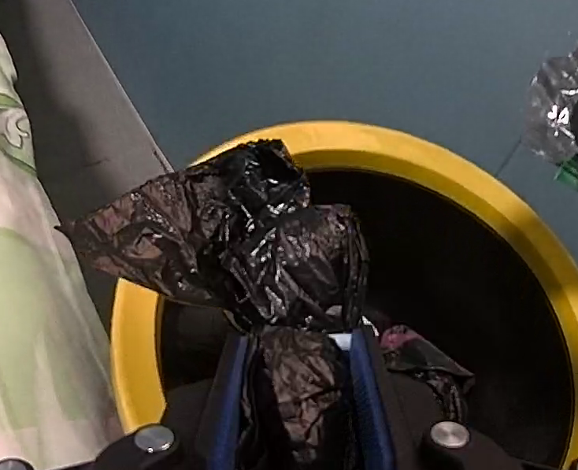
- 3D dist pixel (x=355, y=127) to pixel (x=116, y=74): 38.4 in
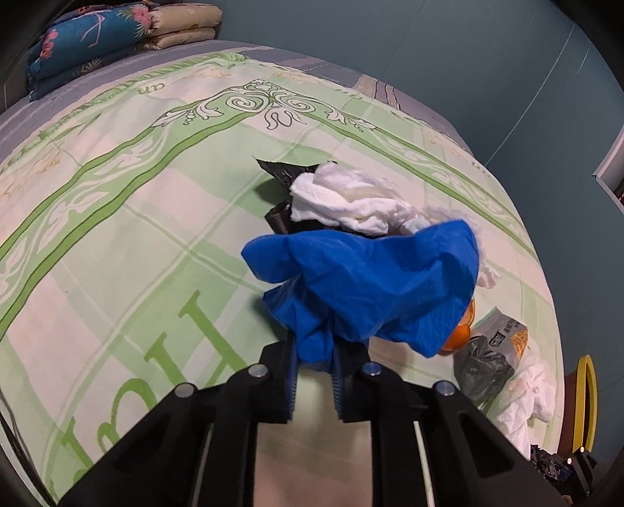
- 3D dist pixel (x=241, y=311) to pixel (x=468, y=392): 6.7 in
